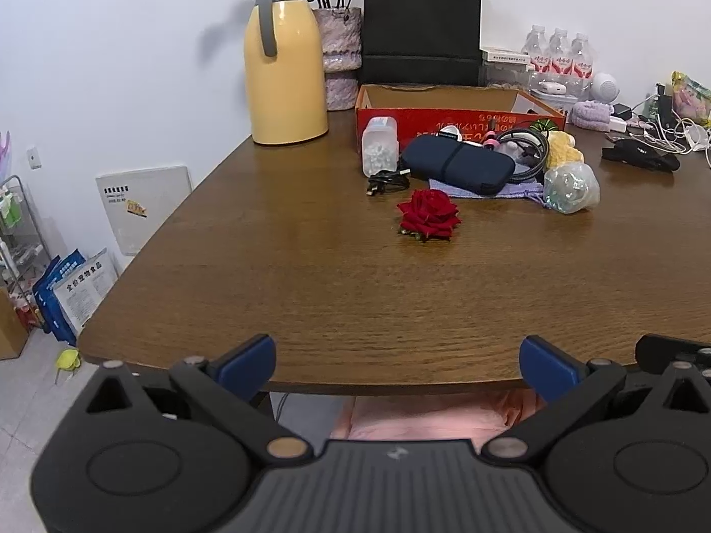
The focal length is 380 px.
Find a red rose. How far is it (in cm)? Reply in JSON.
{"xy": [429, 215], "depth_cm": 34.4}
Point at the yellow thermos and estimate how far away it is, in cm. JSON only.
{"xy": [285, 59], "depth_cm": 51.9}
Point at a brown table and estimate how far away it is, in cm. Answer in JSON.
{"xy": [348, 299], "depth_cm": 28.6}
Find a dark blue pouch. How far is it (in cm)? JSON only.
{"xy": [457, 170], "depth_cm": 42.5}
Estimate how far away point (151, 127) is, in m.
0.894
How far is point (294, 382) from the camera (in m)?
0.221
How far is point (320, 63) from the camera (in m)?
0.575
